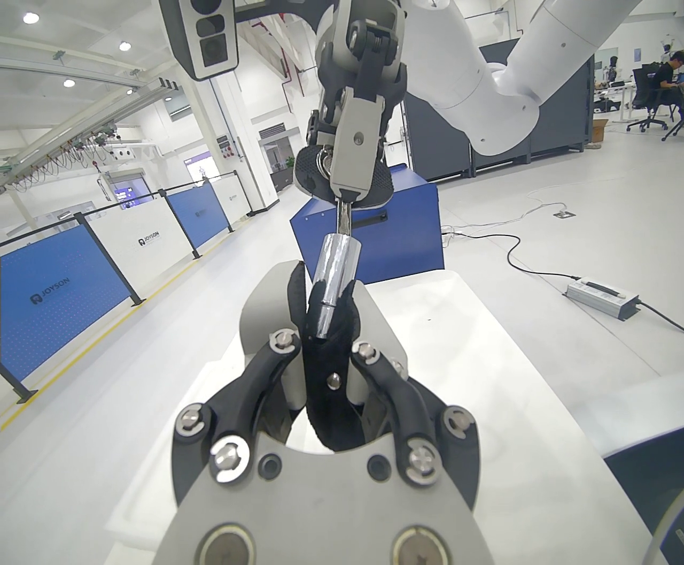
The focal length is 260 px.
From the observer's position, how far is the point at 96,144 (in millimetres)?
5044

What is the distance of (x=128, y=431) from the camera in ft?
4.260

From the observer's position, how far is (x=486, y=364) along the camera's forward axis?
15.37 inches

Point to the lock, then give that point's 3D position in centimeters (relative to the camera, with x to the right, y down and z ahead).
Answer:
(331,274), at (0.2, -0.6, 12.2)

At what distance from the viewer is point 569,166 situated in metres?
2.907

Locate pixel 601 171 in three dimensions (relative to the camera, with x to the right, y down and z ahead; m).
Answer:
(2.946, -1.239, 2.502)

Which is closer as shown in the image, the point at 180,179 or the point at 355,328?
the point at 355,328

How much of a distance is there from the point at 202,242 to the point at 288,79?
16.544 feet

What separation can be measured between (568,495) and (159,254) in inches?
170.13

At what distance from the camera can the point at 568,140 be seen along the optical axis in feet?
10.585

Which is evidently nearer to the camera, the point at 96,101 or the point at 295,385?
the point at 295,385

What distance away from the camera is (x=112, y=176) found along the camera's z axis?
5334mm

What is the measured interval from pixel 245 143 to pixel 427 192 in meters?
6.135

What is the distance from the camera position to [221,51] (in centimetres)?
14.7

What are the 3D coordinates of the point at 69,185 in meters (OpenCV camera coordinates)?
(-5.100, -1.991, 4.683)

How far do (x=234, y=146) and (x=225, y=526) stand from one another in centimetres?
665.5

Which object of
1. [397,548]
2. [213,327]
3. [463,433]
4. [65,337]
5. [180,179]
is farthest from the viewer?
[180,179]

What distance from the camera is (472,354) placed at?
0.416 meters
